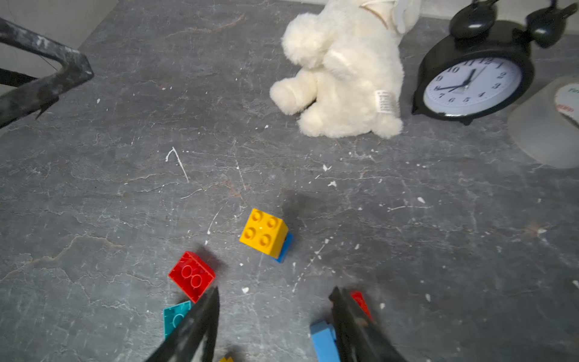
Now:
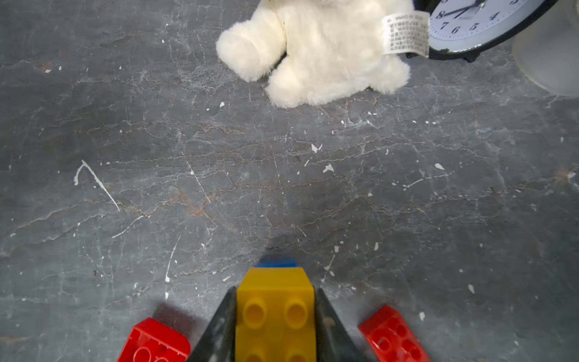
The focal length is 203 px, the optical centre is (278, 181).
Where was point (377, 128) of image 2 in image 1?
[376, 162]
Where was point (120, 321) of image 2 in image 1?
[175, 251]
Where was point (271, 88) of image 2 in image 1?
[301, 121]
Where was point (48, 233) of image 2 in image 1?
[144, 187]
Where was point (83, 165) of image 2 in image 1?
[173, 150]
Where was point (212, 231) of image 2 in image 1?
[243, 209]
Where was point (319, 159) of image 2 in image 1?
[327, 176]
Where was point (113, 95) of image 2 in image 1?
[199, 109]
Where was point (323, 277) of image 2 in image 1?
[313, 258]
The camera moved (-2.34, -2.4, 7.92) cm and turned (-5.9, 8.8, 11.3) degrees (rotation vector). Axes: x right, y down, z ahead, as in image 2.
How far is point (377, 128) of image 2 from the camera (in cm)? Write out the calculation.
Same point in image 1: (376, 162)
Lens distortion: small
With the camera's turn undone = (376, 162) rotated by (5.9, -8.8, -11.3) degrees = (334, 127)
Parallax in x = 334 - 377 = -43 px
Pixels from centre = 334 - 278 = 56 px
Depth = (focal length * move right - pixels from centre * move ahead) / parallax = (203 * (-2.34) - 56 * 7.92) / (-43) = (-475.02 - 443.52) / (-43) = -918.54 / (-43) = 21.4 cm
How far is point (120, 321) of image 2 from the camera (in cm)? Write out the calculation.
Same point in image 1: (175, 251)
Lens distortion: small, but non-square pixels can throw off triangulation
Depth ≈ 17.3 cm
